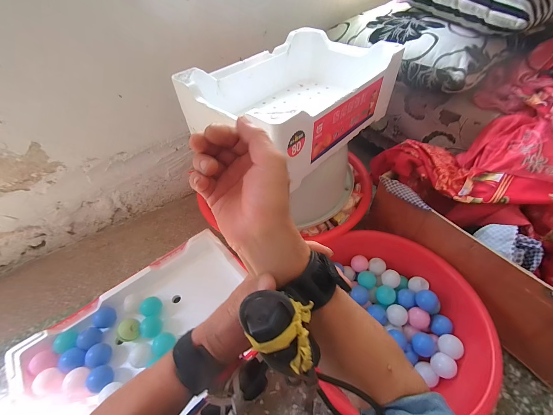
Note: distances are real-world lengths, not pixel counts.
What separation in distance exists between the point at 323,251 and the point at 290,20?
3.498ft

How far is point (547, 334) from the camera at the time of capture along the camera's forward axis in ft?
1.89

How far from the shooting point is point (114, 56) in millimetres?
754

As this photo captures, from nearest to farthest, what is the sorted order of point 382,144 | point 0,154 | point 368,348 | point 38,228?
point 368,348
point 0,154
point 38,228
point 382,144

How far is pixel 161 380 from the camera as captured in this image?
0.23m

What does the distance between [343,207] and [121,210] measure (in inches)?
34.70

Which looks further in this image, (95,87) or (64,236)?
(64,236)

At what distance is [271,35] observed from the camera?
3.100ft

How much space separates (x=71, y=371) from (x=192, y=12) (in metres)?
1.03

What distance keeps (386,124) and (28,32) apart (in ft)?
4.00

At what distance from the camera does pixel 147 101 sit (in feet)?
2.81

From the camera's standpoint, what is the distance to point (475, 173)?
0.68 meters

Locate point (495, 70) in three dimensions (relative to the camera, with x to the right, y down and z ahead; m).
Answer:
(0.754, -0.470, 0.850)

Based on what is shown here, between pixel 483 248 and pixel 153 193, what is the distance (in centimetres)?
114.9

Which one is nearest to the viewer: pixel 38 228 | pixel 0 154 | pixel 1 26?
pixel 1 26

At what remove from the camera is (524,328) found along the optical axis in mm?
615

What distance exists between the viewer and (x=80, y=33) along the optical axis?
68.9 cm

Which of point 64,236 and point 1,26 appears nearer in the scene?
point 1,26

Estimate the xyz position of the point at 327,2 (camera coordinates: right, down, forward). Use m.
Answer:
(0.207, -0.839, 1.010)

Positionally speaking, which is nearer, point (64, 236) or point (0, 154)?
point (0, 154)

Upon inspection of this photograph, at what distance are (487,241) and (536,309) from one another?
168 millimetres

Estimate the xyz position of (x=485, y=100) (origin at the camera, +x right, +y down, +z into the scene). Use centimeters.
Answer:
(68.0, -35.0, 80.6)

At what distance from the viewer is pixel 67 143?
2.570ft
